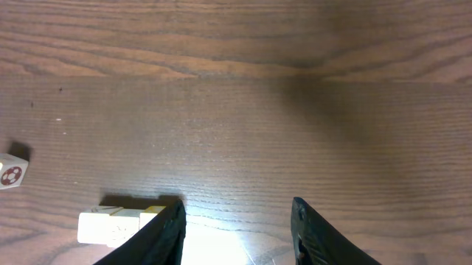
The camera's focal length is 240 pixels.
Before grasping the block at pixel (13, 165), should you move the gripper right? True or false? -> False.
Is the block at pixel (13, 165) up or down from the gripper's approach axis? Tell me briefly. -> It's down.
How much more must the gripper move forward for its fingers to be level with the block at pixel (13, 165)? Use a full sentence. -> Depth-wise, along the approach, the block at pixel (13, 165) lies in front of the fingers by 143 mm.
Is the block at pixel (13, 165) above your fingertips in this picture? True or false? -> True.
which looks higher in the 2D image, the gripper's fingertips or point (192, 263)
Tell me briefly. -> In the 2D image, the gripper's fingertips appear higher than point (192, 263).
